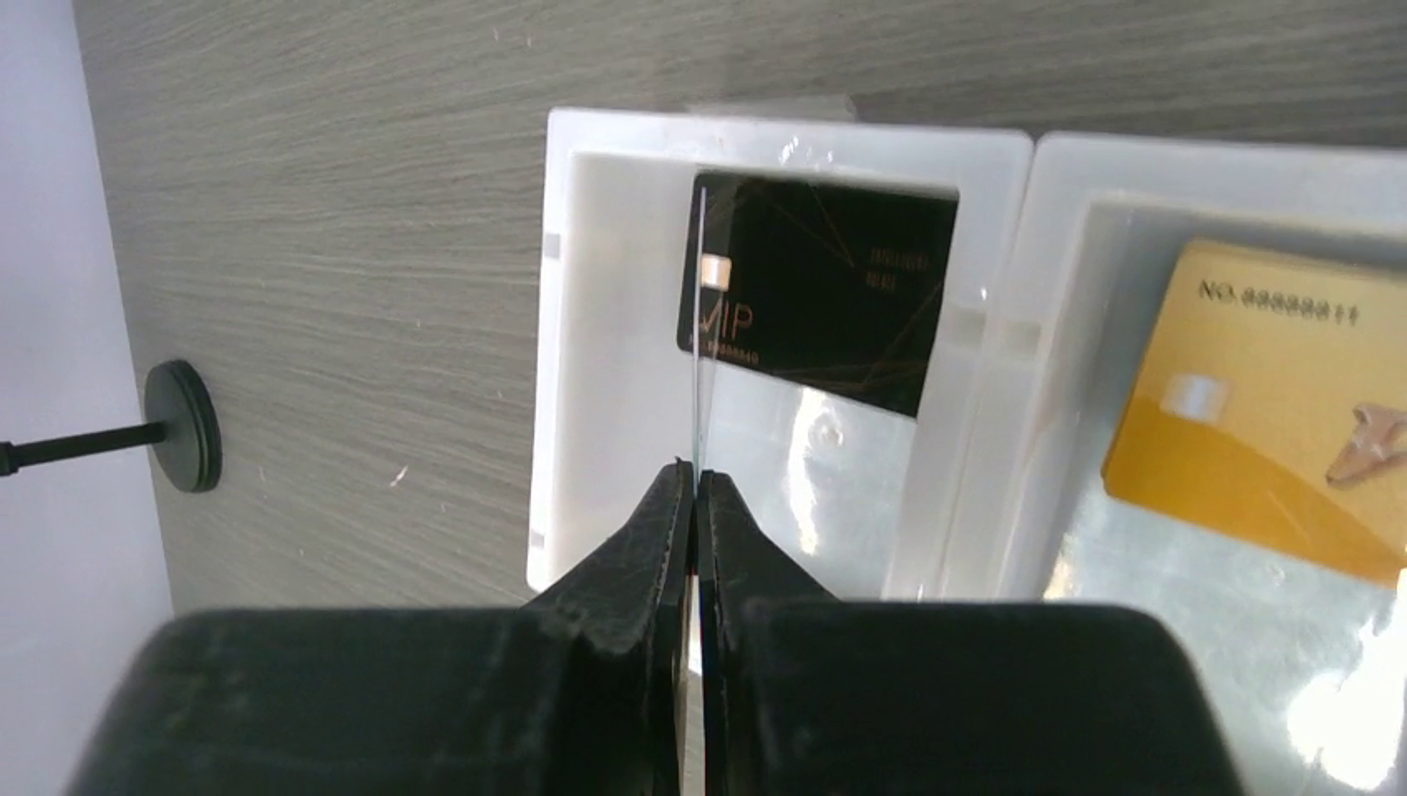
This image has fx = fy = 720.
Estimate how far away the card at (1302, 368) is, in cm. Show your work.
Physical size ≈ 5.5 cm
Edges: (1247, 539), (1336, 264)
Apparent size = sqrt((1336 - 1247)^2 + (539 - 264)^2) = 289 px
Distance = focal length * physical size / apparent size = 720 * 5.5 / 289 = 13.7 cm
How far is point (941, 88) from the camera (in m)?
0.204
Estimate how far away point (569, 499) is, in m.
0.217
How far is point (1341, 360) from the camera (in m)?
0.131
